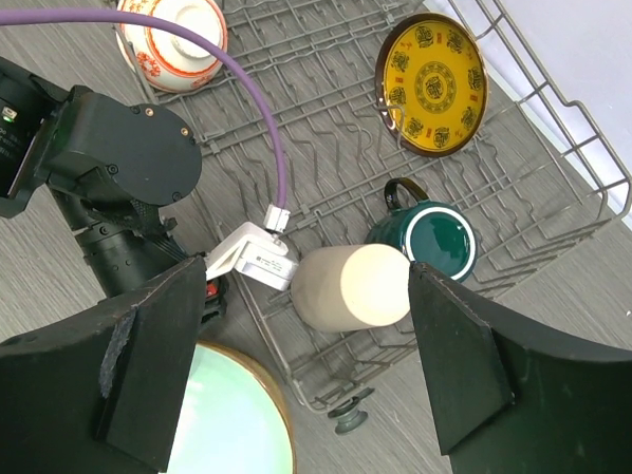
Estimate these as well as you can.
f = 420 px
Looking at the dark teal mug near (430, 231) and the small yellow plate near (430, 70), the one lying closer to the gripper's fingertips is the dark teal mug.
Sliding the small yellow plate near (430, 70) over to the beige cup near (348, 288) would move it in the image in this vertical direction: down.
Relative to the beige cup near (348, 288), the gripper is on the left.
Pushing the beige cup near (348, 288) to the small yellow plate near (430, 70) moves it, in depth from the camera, farther
